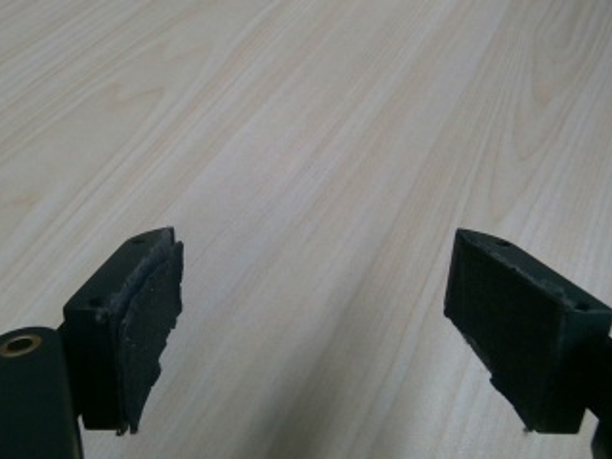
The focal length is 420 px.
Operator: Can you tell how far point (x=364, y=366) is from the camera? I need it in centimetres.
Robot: Estimated at 14.6 centimetres.
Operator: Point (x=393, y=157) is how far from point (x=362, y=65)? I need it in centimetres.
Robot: About 6.3 centimetres.
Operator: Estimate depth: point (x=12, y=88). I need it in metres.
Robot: 0.197 metres.
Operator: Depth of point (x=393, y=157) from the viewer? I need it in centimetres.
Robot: Close to 19.4 centimetres.
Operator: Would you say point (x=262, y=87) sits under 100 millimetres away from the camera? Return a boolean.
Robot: False
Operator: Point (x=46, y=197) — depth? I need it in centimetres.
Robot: 16.8 centimetres from the camera.
